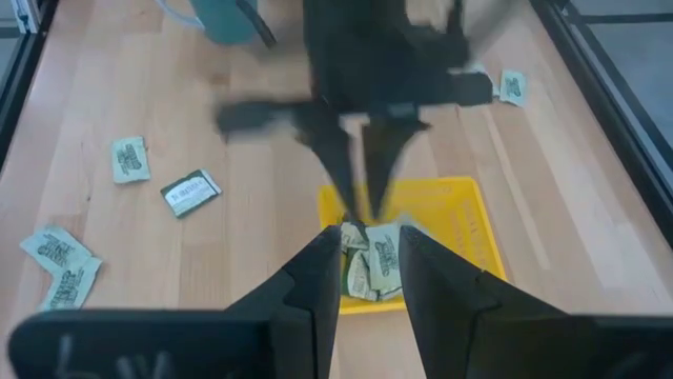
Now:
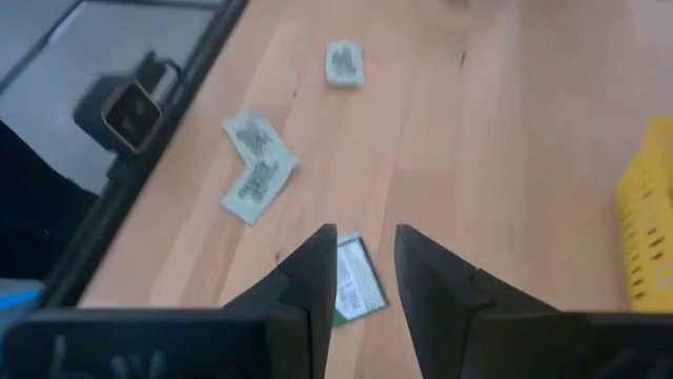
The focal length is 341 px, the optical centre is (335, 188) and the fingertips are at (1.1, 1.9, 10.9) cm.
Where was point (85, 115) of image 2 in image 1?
out of view
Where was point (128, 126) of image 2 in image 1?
out of view
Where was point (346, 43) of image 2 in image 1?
[128, 139]
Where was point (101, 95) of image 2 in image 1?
out of view
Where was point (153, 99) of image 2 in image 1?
out of view
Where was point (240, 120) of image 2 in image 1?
[38, 237]
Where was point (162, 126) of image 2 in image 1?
out of view
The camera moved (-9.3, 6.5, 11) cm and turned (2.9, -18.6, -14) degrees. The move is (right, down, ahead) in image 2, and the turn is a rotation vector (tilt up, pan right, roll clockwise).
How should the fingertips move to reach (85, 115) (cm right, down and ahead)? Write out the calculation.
In image 1: out of view, so can't triangulate
Estimated depth ≈ 23.2 cm
Right of the camera ≈ -17.3 cm
Down from the camera ≈ -5.1 cm
Offset = (right, down, depth) - fingertips = (-17.3, -5.1, 23.2) - (1.1, 1.9, 10.9) = (-18.4, -7.0, 12.3) cm
Between the fingers? no
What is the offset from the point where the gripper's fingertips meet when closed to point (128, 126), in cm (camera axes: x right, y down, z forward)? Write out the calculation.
In image 1: out of view, so can't triangulate
Estimated depth ≈ 25.2 cm
Right of the camera ≈ -15.5 cm
Down from the camera ≈ -4.6 cm
Offset = (right, down, depth) - fingertips = (-15.5, -4.6, 25.2) - (1.1, 1.9, 10.9) = (-16.6, -6.5, 14.3) cm
Between the fingers? no
